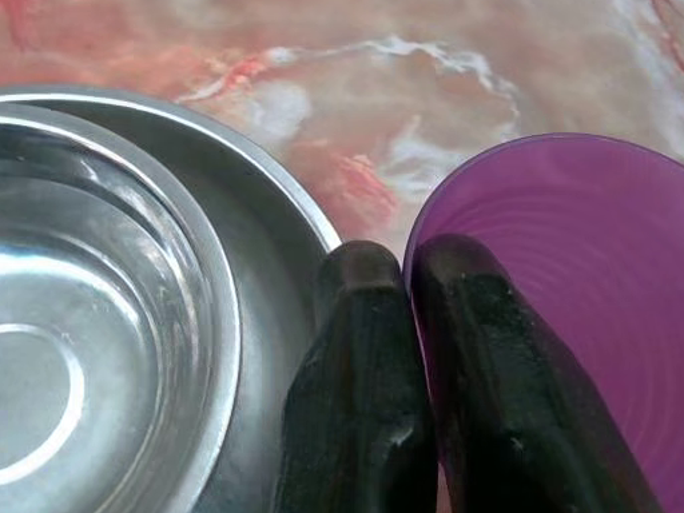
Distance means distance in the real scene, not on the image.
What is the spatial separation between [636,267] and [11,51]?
0.813 ft

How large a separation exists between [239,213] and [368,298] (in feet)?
0.40

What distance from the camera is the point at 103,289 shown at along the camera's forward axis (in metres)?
0.17

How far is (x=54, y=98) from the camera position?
0.17m

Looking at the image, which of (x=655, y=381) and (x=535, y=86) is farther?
(x=535, y=86)

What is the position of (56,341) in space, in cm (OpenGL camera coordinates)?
(-8.6, -2.6, -16.3)

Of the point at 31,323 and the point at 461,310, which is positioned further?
the point at 31,323

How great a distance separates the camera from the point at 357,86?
24.4cm

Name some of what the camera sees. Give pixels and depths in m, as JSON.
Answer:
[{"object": "purple cup", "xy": [616, 342], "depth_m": 0.136}]

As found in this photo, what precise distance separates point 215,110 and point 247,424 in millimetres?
130

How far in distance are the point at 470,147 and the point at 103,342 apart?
0.17 m

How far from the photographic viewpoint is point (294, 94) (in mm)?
236

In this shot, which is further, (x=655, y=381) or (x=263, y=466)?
(x=263, y=466)

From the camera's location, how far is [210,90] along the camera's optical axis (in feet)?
0.76

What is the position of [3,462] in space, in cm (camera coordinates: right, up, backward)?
(-9.3, -5.7, -14.8)

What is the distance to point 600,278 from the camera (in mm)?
136

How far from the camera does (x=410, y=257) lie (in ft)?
0.32

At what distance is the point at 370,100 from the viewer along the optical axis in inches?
9.49
